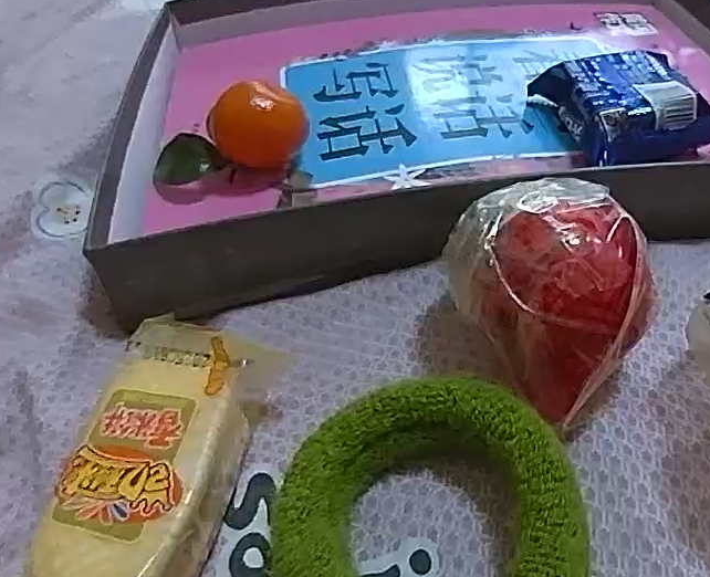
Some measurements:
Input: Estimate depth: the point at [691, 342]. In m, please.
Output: 0.159 metres
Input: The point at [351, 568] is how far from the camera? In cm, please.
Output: 14.0 centimetres
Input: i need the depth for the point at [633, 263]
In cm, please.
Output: 15.2 centimetres
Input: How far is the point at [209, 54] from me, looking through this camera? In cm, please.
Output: 36.5 centimetres
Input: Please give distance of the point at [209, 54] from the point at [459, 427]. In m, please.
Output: 0.287 metres
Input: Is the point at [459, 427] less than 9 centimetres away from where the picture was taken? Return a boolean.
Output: false
